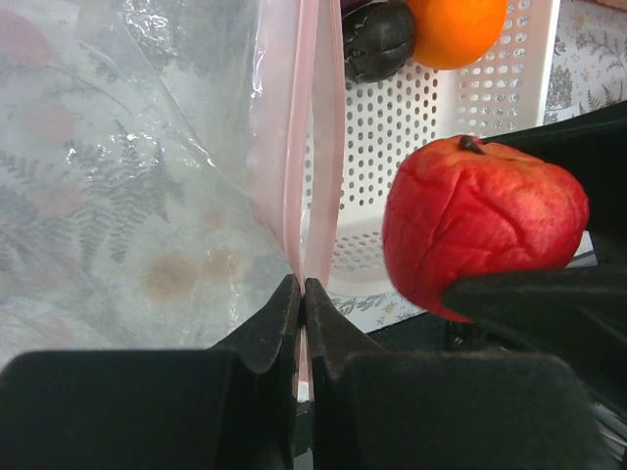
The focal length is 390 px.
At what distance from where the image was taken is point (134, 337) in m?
0.30

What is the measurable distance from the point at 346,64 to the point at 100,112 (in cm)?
17.7

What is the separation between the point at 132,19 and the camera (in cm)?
24.2

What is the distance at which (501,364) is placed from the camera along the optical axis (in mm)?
33

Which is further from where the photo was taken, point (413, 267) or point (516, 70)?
point (516, 70)

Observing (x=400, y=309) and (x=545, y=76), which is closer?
(x=545, y=76)

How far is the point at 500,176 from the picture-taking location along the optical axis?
11.3 cm

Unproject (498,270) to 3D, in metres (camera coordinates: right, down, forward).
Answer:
(0.058, 0.010, 0.116)

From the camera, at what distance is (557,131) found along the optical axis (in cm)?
14.3

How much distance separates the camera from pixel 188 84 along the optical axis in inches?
10.51

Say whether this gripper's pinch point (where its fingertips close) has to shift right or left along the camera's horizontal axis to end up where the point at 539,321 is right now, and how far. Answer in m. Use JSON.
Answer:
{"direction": "right", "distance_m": 0.073}

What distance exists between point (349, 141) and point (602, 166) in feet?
0.69

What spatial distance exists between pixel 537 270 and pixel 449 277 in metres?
0.03

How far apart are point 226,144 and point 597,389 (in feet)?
0.84

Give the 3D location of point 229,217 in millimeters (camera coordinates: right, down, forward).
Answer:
(-61, -17, 307)

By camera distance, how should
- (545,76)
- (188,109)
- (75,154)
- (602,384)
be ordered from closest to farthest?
(602,384), (75,154), (188,109), (545,76)

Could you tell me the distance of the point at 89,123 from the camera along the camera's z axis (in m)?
0.25

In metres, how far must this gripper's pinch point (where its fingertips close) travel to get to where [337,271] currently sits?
0.13

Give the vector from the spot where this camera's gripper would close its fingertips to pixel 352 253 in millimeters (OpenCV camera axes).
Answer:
(40, -6, 168)

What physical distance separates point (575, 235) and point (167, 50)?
257mm

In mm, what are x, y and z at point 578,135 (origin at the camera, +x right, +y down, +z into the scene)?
(101, -38, 140)

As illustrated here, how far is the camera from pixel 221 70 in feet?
0.90

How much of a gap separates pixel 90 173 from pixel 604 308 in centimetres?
27.8

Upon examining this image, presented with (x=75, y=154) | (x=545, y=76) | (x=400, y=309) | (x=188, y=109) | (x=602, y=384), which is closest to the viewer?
(x=602, y=384)

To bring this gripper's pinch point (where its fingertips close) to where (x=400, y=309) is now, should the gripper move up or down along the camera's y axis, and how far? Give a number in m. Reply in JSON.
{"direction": "down", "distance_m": 0.061}

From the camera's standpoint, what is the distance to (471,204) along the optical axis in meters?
0.11

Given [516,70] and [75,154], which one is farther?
[516,70]
